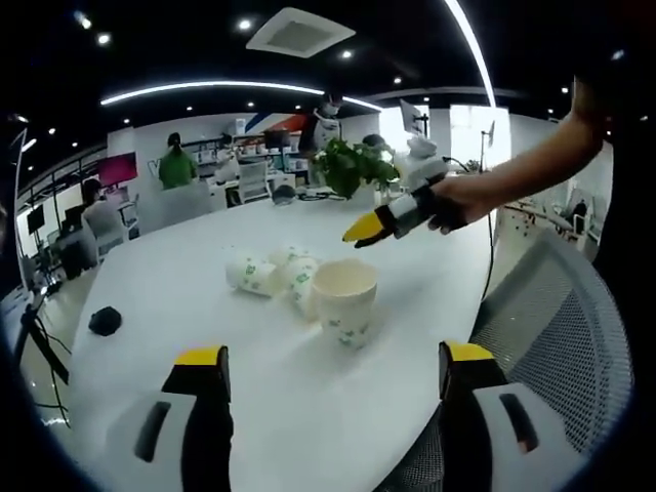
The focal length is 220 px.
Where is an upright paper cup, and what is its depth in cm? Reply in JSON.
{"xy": [345, 301], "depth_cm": 20.8}
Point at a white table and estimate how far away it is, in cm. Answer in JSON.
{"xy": [431, 297], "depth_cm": 34.0}
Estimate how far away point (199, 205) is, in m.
0.968
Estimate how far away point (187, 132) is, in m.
3.538
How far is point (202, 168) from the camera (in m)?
4.015
